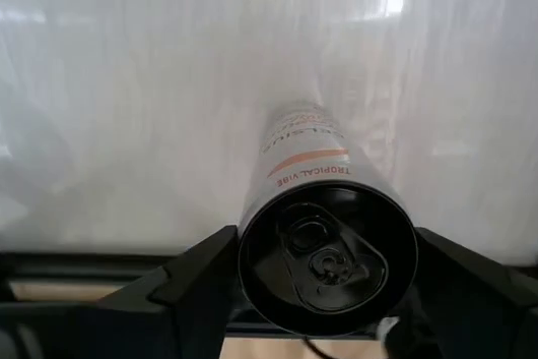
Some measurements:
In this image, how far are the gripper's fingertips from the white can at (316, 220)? 0.9 inches in a straight line.
